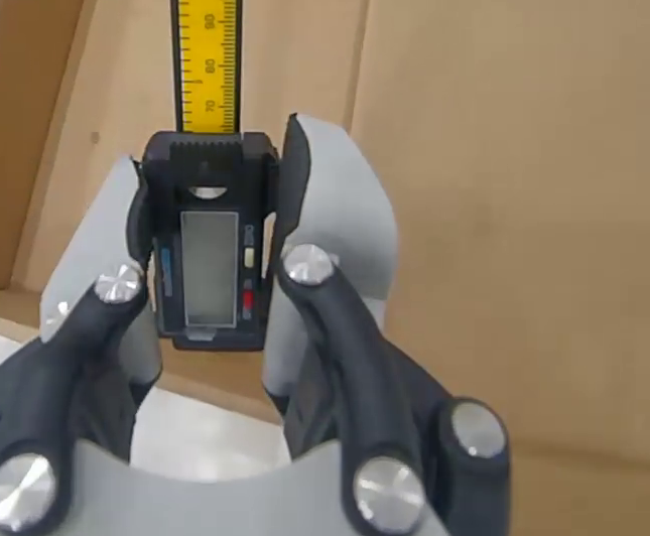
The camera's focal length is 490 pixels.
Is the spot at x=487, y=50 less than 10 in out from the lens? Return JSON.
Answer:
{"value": true}
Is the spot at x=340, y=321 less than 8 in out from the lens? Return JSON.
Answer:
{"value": true}
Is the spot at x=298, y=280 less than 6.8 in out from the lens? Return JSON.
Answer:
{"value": true}
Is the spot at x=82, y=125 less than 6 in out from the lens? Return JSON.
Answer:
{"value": false}
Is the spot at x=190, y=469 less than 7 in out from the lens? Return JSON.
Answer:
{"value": false}
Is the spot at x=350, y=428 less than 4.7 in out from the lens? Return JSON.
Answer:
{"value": true}
